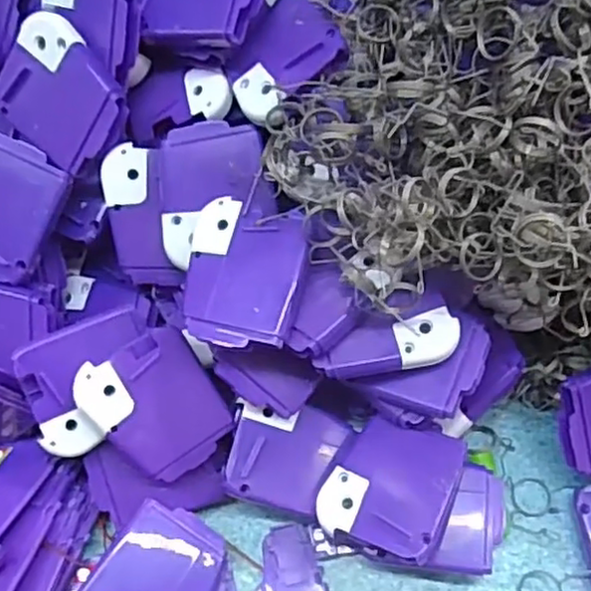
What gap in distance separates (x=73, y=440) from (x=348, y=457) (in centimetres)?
12.1

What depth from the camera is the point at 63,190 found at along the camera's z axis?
310 millimetres

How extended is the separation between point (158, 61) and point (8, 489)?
0.687 ft

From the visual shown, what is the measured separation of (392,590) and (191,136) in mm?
223

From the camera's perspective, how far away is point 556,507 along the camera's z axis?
12.38 inches

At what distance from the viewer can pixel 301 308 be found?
28.0cm

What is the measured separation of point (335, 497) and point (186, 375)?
3.34 inches

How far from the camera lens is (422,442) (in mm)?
296

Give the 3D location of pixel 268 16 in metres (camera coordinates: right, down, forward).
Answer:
(-0.012, -0.124, 0.306)

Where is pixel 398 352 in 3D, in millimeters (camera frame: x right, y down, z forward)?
(43, 24, 280)

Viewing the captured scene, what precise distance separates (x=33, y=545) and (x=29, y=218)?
0.144m

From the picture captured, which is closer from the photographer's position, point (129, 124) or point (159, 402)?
point (159, 402)

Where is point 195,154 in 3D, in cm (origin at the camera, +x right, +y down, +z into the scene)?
(-4.4, -6.2, 30.3)

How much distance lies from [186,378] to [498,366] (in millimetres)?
141

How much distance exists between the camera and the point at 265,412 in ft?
1.014

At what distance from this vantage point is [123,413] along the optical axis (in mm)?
291

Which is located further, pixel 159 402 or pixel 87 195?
pixel 87 195

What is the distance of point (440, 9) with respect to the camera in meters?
0.277

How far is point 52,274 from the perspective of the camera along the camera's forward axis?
1.062 ft

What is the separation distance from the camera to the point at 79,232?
326mm
